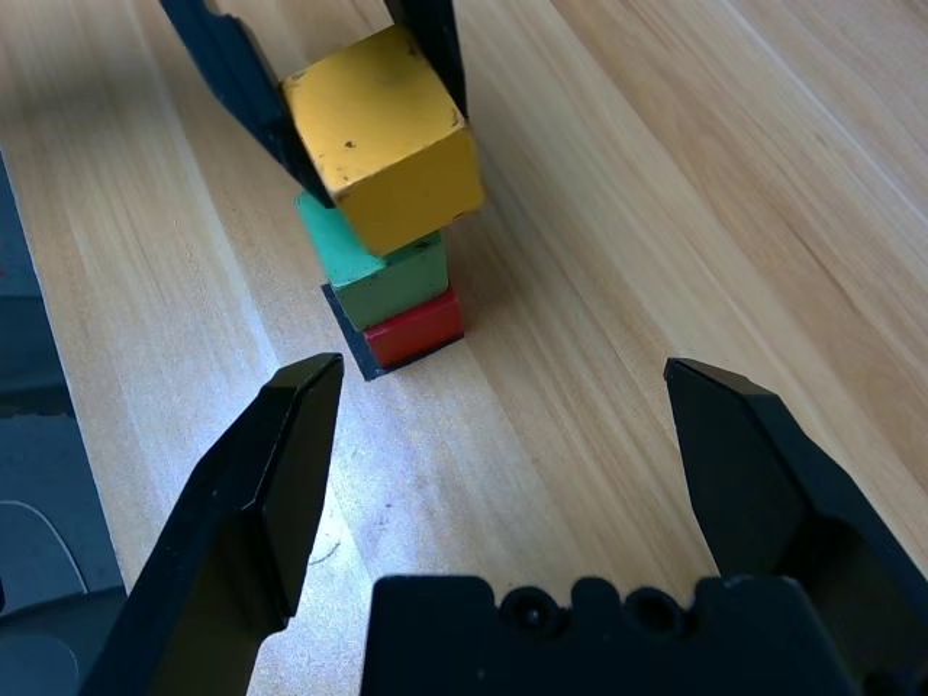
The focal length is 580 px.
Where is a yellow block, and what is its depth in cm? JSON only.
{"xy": [387, 141], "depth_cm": 14.7}
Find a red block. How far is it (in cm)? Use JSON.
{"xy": [429, 325], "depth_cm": 23.2}
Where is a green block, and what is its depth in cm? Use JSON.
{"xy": [374, 289], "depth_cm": 19.4}
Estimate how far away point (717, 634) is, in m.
0.057
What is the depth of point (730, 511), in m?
0.100
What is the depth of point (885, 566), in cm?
7.1
